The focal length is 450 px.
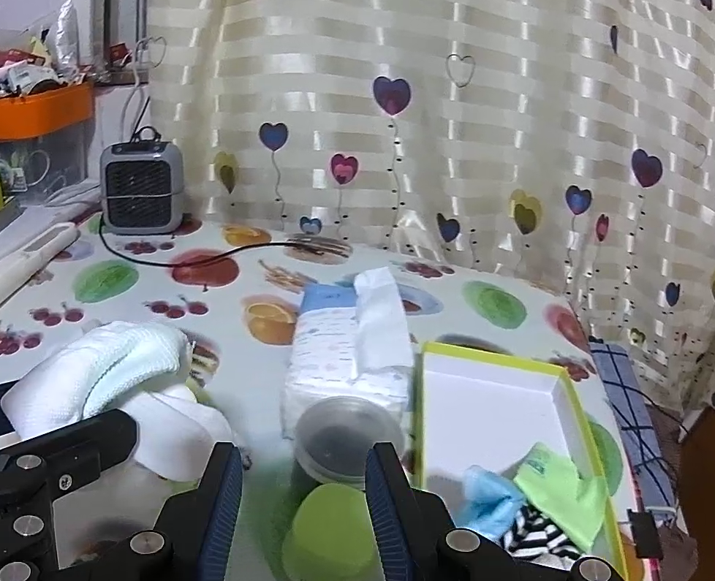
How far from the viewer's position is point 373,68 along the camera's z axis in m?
0.65

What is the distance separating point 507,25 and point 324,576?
0.71 m

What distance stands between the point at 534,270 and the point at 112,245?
2.222 ft

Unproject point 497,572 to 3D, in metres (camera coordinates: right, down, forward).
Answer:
(0.026, 0.047, 0.064)

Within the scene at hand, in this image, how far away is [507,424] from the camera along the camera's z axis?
375 mm

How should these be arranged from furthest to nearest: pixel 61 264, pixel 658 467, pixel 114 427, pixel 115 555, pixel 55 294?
pixel 658 467 > pixel 61 264 > pixel 55 294 > pixel 114 427 > pixel 115 555

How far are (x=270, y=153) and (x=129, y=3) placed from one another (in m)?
0.49

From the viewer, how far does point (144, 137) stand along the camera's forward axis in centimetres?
62.2

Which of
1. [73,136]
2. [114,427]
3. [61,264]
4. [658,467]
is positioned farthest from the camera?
[73,136]

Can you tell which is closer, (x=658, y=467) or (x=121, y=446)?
(x=121, y=446)

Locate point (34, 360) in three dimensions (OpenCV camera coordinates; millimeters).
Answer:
(-303, 59, 341)

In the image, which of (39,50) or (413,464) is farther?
(39,50)

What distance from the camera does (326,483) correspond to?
242 millimetres

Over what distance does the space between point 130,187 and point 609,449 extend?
64.7 centimetres

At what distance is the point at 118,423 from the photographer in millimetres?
123

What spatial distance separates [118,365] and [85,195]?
754mm

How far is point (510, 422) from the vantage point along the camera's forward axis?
1.238 feet

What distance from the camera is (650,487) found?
0.55 metres

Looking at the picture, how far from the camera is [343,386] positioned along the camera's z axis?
11.70 inches

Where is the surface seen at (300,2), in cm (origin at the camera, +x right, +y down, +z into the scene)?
(-6.8, -43.6, 57.2)

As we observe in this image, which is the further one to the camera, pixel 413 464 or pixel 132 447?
pixel 413 464

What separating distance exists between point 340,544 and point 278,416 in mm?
158

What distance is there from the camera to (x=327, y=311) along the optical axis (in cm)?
36.1
